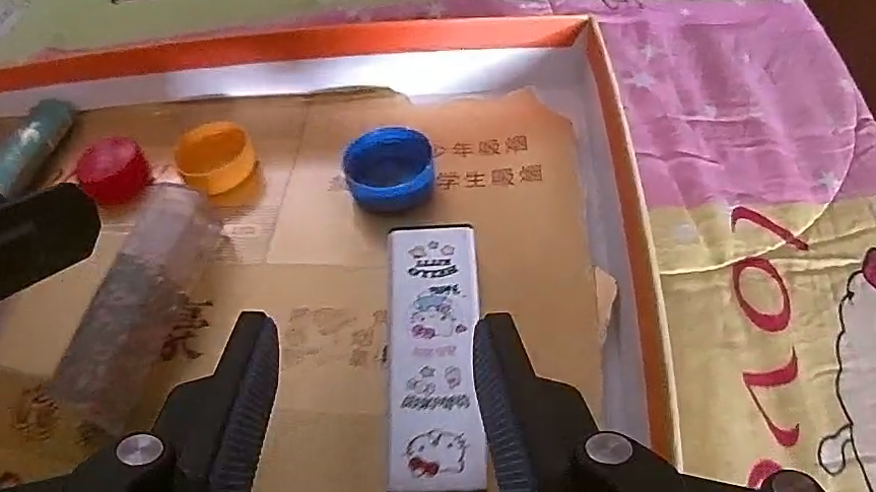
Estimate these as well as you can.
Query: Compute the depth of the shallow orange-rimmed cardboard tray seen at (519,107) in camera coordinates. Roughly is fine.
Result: 23 centimeters
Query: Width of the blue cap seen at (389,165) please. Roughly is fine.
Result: 3 centimeters
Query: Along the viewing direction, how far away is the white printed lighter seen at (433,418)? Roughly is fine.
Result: 15 centimeters
